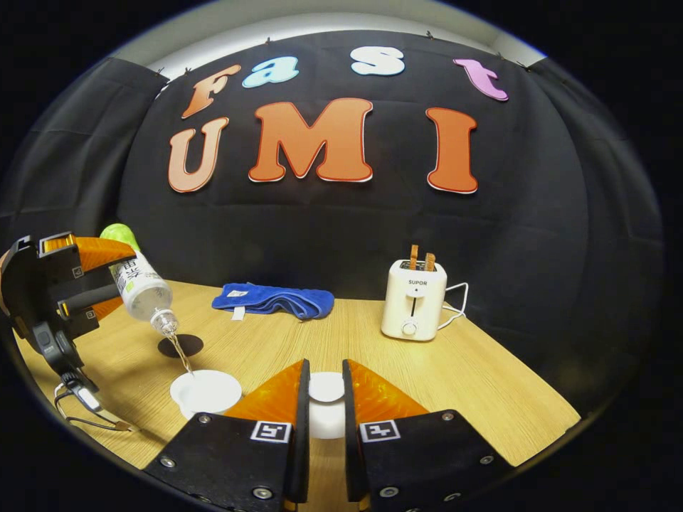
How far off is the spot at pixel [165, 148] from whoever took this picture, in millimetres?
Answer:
~619 millimetres.
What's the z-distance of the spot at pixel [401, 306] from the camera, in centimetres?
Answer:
~42 centimetres.
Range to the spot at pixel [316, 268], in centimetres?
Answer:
~67 centimetres.
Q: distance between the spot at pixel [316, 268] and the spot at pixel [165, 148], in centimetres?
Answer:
~84 centimetres.
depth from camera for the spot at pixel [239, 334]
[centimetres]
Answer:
~43 centimetres.
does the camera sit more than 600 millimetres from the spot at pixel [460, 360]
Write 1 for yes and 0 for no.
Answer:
0
